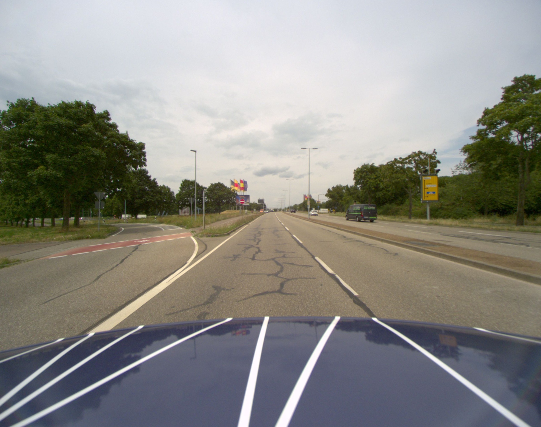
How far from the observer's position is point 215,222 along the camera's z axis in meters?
26.3

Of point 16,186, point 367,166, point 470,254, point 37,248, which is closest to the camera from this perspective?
point 470,254

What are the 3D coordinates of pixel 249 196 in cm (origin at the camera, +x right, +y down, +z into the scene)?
(-584, -462, 5643)

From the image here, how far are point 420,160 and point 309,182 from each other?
1386 centimetres

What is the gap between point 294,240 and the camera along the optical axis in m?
12.3

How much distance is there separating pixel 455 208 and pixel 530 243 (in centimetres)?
2122

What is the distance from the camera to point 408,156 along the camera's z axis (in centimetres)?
2635

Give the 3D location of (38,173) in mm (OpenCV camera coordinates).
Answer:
(-15461, -2684, 13661)

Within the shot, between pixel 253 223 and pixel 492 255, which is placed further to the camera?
pixel 253 223

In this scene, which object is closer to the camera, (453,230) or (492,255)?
(492,255)

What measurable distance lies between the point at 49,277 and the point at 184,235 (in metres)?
8.99

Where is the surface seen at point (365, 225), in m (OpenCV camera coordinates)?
(10.59, 1.31, 23.64)

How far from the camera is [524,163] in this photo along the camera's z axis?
50.1 ft

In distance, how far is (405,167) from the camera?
89.5ft

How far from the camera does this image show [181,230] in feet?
63.1

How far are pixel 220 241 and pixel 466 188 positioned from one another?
111ft

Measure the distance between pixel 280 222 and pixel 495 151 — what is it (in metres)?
21.0

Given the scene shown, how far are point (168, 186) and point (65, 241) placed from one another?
7072cm

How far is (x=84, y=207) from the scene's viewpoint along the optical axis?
24.4m

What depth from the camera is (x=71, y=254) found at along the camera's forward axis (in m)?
9.53

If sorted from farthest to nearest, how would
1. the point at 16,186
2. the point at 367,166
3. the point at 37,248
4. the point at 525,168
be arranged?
the point at 367,166, the point at 525,168, the point at 16,186, the point at 37,248

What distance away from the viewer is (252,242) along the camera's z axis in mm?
10617

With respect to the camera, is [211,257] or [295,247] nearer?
[211,257]
